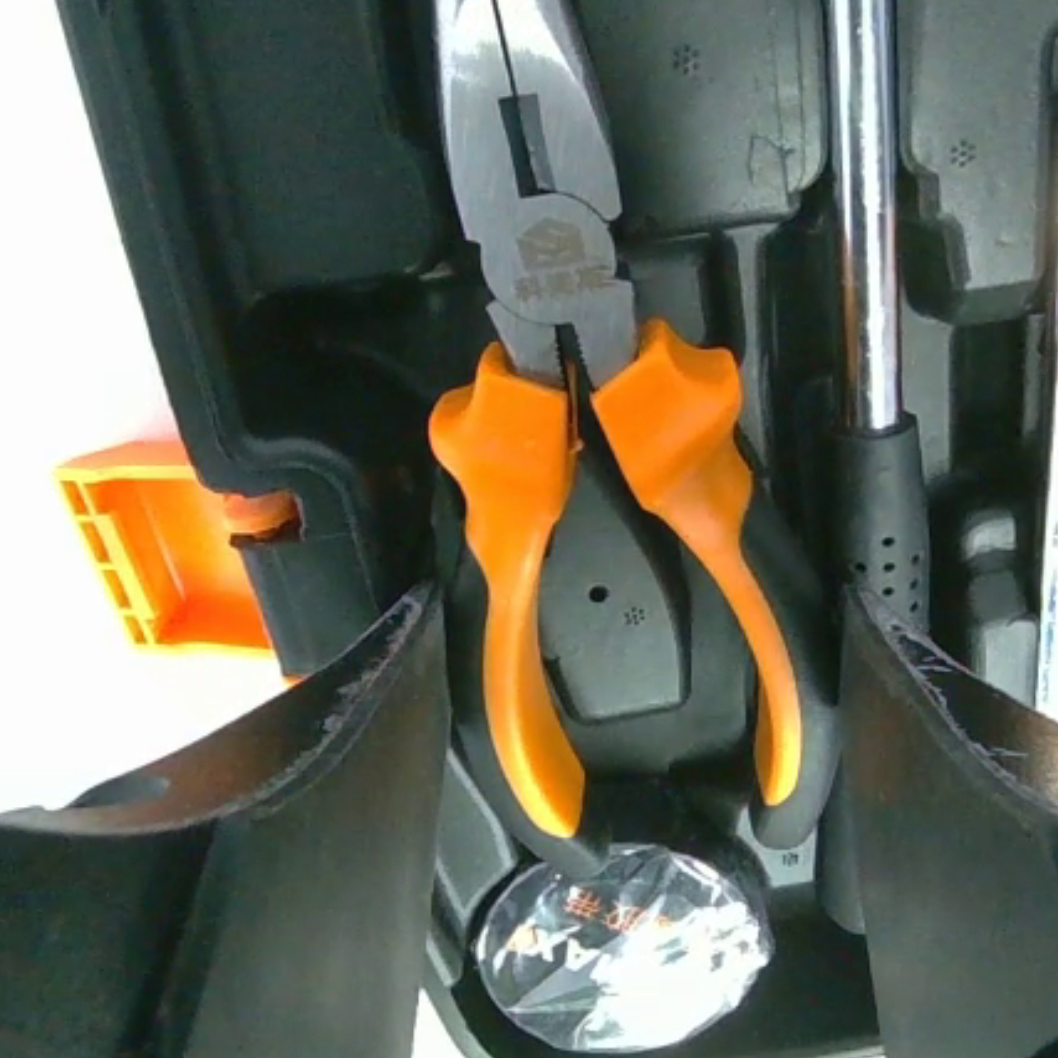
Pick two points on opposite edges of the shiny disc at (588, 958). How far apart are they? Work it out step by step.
Real span ≈ 5.5 cm
Opposite edges: (485, 984), (764, 916)
Span in the image = √((764 − 485)² + (984 − 916)²) = 287 px
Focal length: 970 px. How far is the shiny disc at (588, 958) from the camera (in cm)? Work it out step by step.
Depth = focal length × real span ÷ span in the image = 970 × 5.5 ÷ 287 = 18.6 cm
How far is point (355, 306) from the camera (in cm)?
13.8
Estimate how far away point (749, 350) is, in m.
0.151
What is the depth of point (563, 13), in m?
0.114
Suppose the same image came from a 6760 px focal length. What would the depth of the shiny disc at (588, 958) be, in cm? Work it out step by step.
Depth = focal length × real span ÷ span in the image = 6760 × 5.5 ÷ 287 = 129.5 cm
